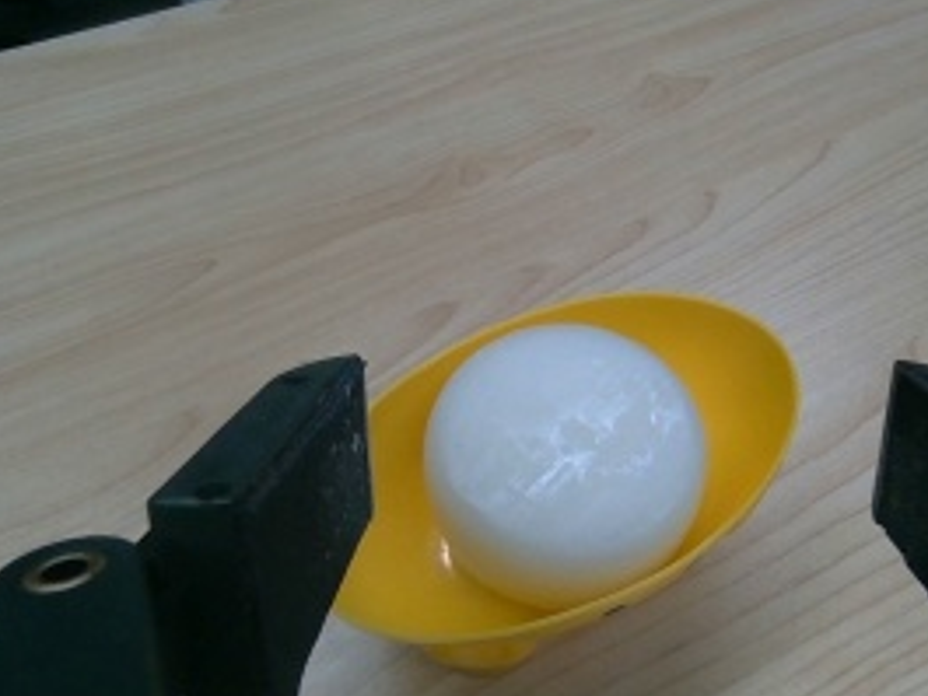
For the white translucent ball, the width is 6.2 centimeters.
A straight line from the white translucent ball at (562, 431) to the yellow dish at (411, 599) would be 5.2 centimeters long.
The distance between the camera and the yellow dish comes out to 17.4 centimeters.
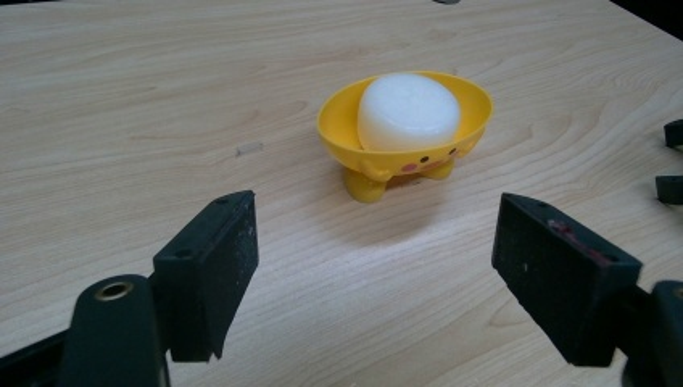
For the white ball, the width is 6.3 centimeters.
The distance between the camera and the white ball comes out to 21.3 centimeters.
